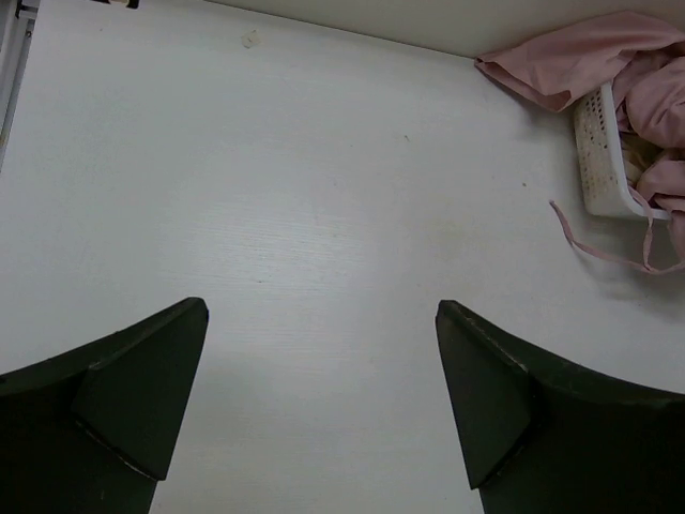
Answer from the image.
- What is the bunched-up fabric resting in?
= The fabric is in a white plastic basket, with some of it hanging over the edge.
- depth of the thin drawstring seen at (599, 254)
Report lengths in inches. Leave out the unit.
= 26.2
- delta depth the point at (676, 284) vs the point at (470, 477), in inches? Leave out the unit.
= 23.0
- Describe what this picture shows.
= A mostly bare white surface is seen from above, with two dark gripper fingers at the bottom and a white basket of pink cloth at the upper right.
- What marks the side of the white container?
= Its side is covered with rows of small holes.
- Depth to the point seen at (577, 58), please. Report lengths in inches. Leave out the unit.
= 24.3
